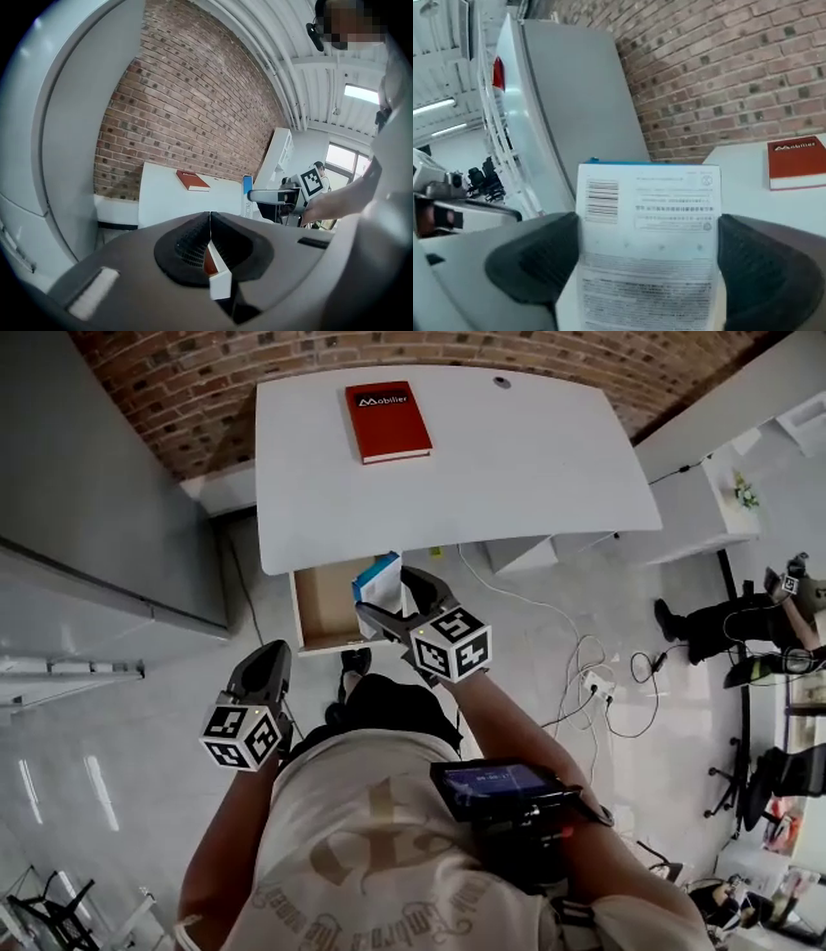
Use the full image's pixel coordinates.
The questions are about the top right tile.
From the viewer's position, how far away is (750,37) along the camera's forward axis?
1.405 feet

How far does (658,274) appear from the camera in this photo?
0.305 ft

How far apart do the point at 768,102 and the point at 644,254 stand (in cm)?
75.8

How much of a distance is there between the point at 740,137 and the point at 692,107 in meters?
0.268

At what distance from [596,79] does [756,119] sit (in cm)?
75.2

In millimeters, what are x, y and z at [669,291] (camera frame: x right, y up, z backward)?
(26, -76, -90)

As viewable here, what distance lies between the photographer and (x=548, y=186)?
71.3 centimetres

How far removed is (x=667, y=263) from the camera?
9.3 cm

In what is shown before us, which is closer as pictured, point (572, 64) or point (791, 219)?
point (791, 219)

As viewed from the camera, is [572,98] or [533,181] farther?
[533,181]

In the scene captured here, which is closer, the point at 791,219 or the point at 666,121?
the point at 791,219

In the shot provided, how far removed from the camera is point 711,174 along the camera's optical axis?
8.6 cm

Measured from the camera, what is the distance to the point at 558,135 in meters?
0.650

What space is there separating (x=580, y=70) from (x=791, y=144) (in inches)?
34.43

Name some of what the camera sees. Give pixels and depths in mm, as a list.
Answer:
- small printed box (650,241): 93 mm

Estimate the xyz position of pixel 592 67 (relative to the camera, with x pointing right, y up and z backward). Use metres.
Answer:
(-0.145, 0.461, -0.740)

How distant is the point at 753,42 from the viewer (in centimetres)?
43.3

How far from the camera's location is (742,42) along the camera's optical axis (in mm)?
460
